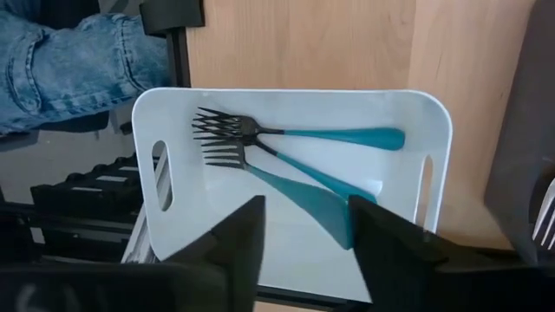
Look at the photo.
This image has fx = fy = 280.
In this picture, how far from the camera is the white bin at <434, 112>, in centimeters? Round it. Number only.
15
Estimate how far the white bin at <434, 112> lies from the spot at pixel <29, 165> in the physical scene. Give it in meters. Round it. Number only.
1.43
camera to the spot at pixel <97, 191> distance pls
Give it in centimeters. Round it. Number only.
33
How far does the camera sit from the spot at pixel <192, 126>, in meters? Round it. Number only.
0.23
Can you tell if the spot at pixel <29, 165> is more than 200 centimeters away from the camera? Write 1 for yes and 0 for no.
0
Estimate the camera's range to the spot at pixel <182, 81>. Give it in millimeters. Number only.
256
